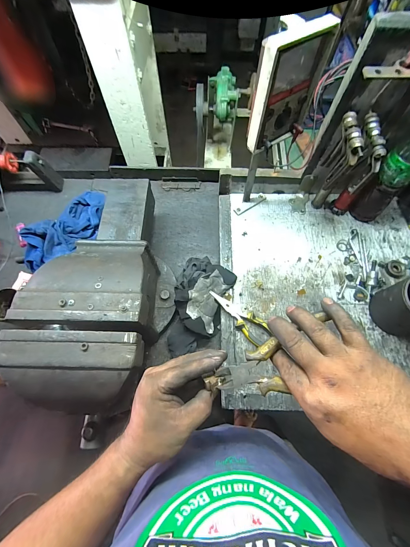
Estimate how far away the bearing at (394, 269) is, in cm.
65.1
